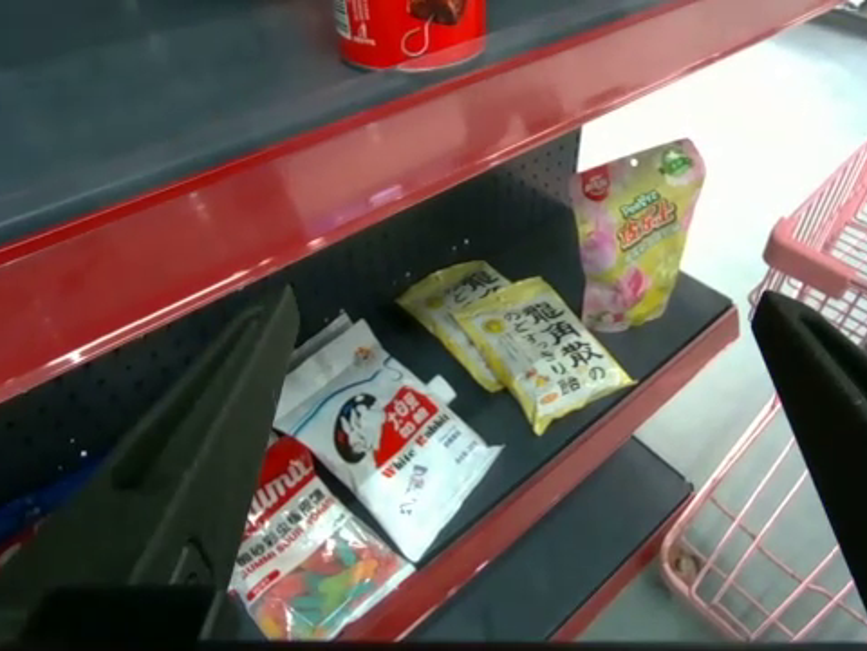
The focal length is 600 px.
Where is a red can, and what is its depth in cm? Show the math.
Pixel: (407, 35)
Edge pixels: (340, 35), (483, 35)
Apparent span = 483 - 340 = 143 px
Physical span ≈ 5.9 cm
Depth = focal length · physical span / apparent span = 600 · 5.9 / 143 = 24.8 cm
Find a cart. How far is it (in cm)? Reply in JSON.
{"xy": [752, 559], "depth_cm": 99.1}
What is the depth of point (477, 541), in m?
0.553
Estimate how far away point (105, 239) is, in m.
0.184
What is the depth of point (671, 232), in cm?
67.4
